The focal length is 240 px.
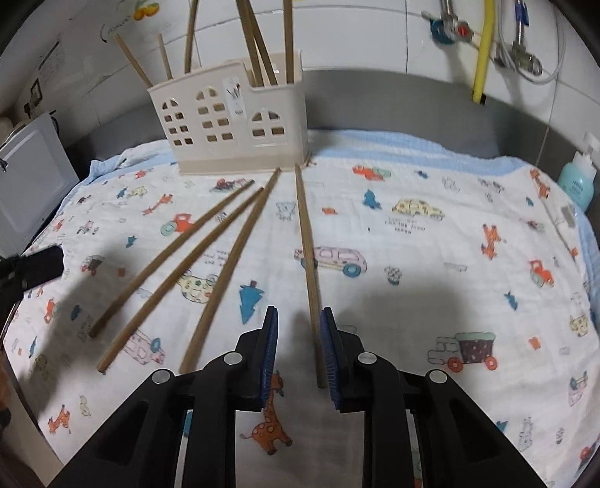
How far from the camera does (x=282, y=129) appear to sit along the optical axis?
24.3cm

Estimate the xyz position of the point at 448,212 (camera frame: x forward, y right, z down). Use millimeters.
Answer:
(208, 152, -34)

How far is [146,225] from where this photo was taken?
23.9 centimetres

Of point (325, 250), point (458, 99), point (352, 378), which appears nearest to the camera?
point (352, 378)

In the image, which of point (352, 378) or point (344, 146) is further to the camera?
point (344, 146)

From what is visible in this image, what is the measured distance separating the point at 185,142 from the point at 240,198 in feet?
0.415

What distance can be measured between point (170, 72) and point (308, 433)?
0.422 meters

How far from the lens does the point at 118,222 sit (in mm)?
254

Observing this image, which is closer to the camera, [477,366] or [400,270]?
[477,366]

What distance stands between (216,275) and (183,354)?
0.224ft

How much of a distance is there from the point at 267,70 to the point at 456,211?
0.237 meters

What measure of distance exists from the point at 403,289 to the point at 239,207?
0.167 meters

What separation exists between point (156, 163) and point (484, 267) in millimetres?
496

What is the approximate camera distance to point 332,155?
0.300 metres

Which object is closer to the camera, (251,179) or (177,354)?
(177,354)

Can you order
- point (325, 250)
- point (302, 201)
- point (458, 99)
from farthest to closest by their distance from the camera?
point (458, 99) > point (302, 201) > point (325, 250)

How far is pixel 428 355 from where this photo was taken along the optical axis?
12.2 cm

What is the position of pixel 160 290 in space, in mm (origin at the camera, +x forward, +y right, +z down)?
(169, -115, 38)

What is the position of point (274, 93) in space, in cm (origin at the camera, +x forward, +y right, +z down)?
(20.9, -2.6, -15.6)

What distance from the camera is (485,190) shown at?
23.4 centimetres

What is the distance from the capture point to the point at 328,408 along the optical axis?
109 mm

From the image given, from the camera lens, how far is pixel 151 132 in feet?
1.205

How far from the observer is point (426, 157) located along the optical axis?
291 mm
